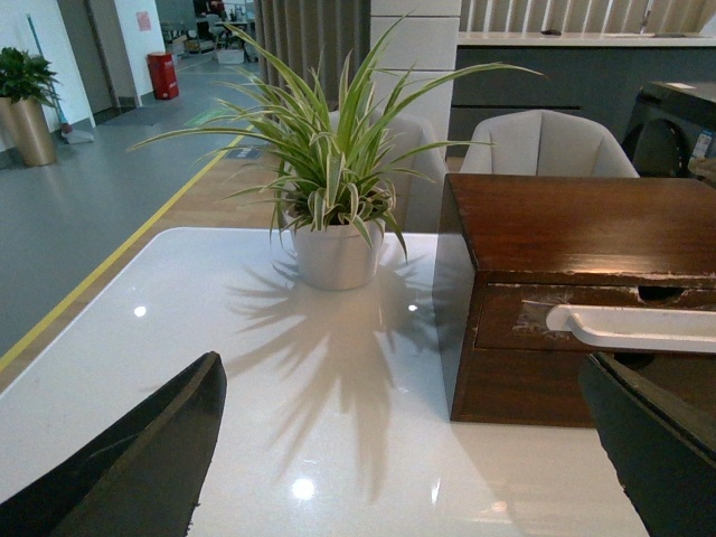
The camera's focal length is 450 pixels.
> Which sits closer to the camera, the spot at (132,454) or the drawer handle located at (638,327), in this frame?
spot at (132,454)
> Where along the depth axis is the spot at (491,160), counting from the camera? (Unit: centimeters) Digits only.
117.3
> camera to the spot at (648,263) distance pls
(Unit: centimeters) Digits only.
41.0
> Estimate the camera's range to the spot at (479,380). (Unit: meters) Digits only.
0.466
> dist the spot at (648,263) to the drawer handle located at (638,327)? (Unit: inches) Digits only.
2.4
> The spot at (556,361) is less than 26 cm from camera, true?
nope
